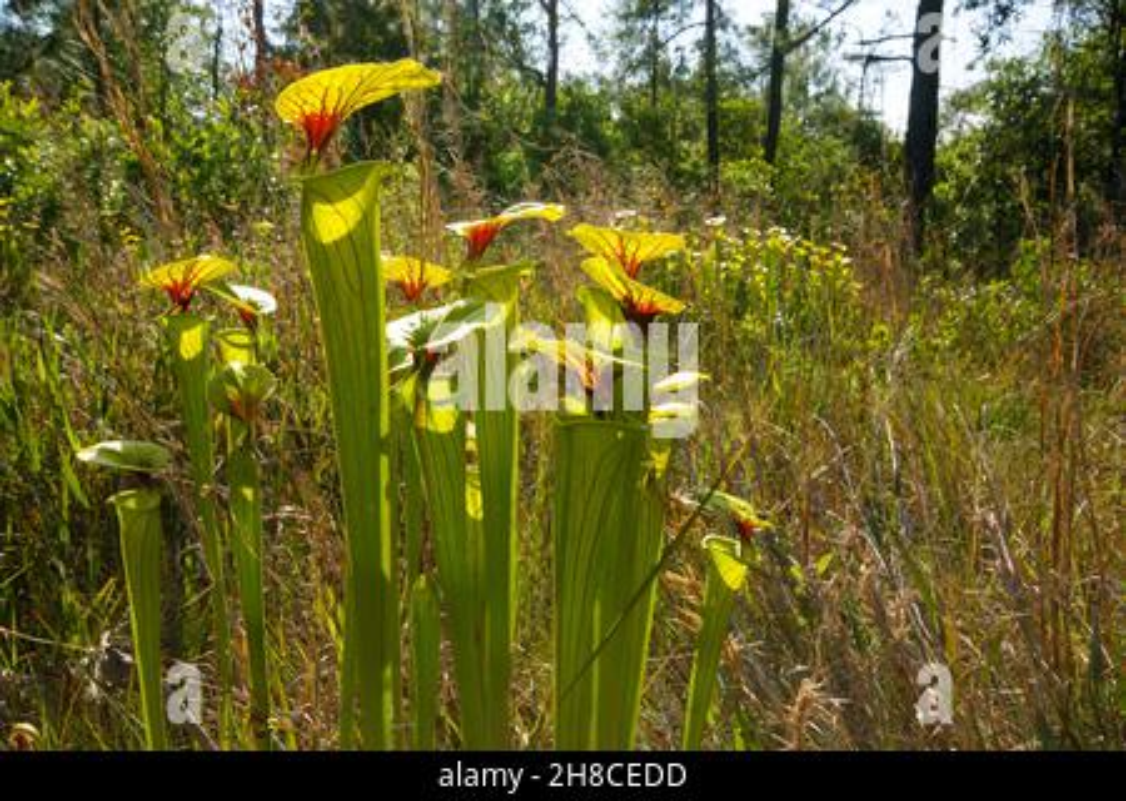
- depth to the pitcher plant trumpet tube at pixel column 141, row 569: 1.6 metres.
